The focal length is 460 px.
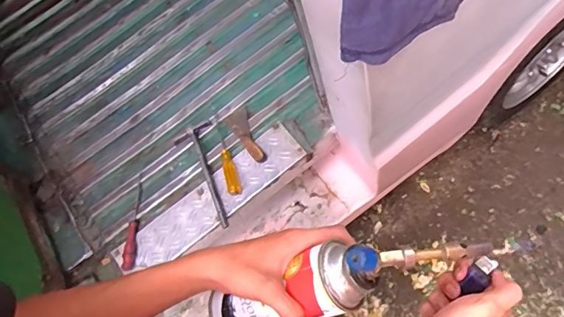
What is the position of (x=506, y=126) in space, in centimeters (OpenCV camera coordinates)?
(73.4, -10.5, 152.3)

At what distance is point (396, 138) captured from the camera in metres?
0.897

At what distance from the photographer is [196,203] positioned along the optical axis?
1016mm

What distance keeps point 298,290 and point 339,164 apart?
75.5cm

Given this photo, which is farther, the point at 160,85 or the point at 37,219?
the point at 160,85

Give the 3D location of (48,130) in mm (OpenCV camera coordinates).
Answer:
(-583, -71, 1160)

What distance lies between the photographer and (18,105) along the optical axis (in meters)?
1.193

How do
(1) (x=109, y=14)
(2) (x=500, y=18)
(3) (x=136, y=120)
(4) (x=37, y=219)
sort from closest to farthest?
(2) (x=500, y=18) < (4) (x=37, y=219) < (3) (x=136, y=120) < (1) (x=109, y=14)

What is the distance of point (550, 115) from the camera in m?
1.507

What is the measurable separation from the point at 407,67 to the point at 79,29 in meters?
0.961

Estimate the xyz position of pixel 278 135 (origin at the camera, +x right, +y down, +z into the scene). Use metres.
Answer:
(-0.007, -0.052, 1.033)

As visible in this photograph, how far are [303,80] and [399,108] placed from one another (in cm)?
33.7

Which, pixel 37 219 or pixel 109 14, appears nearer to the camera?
pixel 37 219

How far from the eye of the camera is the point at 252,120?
1.052m

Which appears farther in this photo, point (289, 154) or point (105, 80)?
point (105, 80)

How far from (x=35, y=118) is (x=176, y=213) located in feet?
1.579

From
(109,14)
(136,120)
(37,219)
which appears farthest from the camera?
(109,14)

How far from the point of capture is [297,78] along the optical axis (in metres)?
1.070

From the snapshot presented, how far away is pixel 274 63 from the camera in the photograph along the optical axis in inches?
43.30

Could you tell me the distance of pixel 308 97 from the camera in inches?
41.25

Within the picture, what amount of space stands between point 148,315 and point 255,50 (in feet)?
2.610

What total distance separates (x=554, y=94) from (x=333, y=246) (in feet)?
4.665

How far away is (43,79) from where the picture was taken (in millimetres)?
1209
